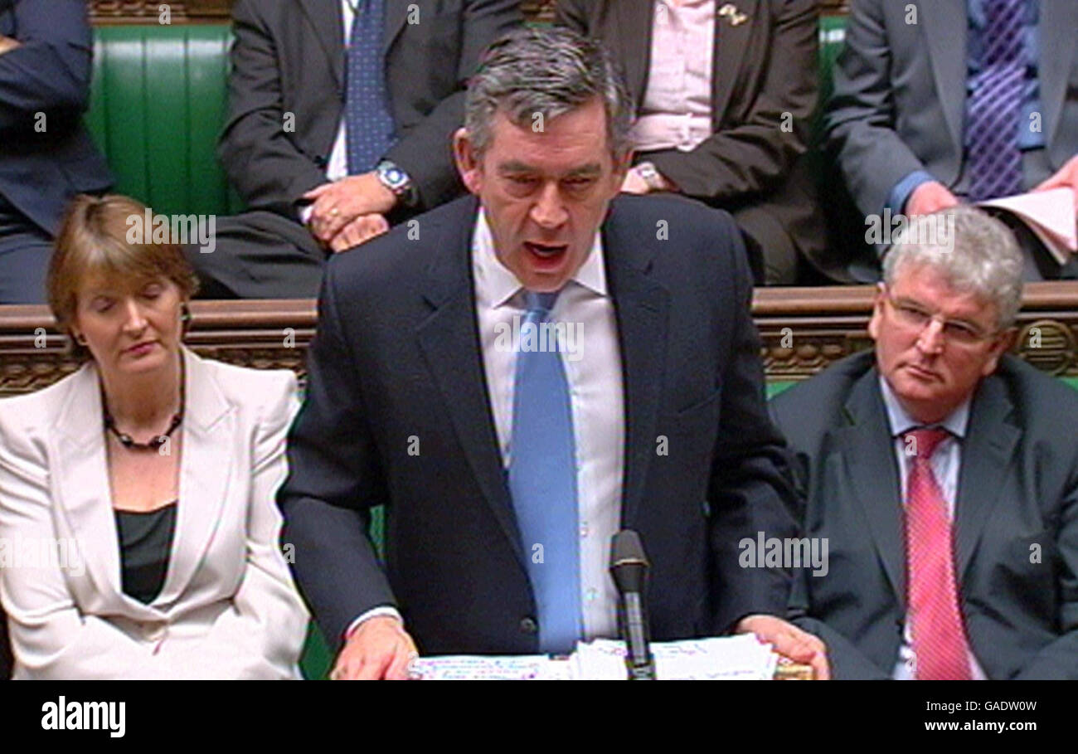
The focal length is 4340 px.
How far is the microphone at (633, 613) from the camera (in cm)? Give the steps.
Edge pixels: (625, 529), (637, 679)
True size across the line of sight ≈ 10.9 cm
Size in pixels = √((637 − 625)² + (679 − 529)²) = 150 px
Distance from the camera = focal length × true size ÷ size in pixels = 4340 × 10.9 ÷ 150 = 315.4 cm
